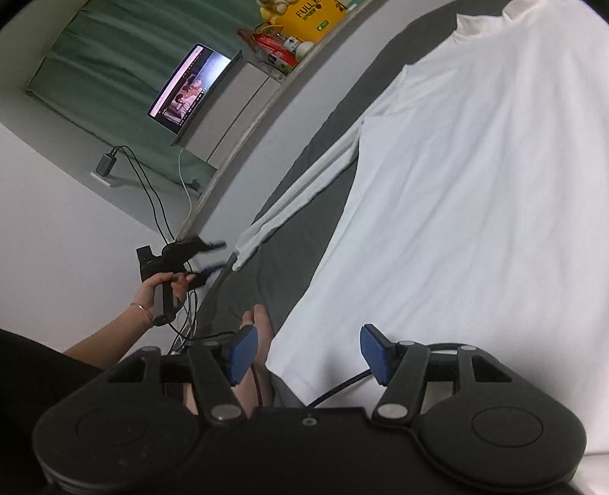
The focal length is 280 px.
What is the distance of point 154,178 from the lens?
1011 mm

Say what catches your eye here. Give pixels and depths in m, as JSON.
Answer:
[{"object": "white long-sleeved shirt", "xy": [475, 190], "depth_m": 0.155}, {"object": "lit screen", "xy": [190, 88], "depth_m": 0.702}, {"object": "grey mat", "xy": [289, 259], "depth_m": 0.350}]

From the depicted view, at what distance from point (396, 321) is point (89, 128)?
1.454 meters

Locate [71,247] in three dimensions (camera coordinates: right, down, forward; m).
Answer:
(-0.643, -0.049, 0.570)

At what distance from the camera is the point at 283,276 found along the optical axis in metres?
0.339

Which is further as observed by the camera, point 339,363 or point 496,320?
point 339,363

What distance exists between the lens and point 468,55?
0.231 m

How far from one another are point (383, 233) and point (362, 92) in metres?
0.455

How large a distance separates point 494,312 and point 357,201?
0.190m

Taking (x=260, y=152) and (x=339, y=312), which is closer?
(x=339, y=312)

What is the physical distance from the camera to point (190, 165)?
1.123 metres

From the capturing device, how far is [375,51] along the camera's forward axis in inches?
24.22

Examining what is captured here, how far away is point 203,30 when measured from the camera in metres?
0.930

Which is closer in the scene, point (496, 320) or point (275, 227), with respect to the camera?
point (496, 320)

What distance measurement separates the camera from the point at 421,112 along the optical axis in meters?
0.257

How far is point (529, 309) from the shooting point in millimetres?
95

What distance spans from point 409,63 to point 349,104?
177mm

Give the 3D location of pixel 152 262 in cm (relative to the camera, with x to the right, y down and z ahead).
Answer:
(-26.9, -0.5, 43.6)
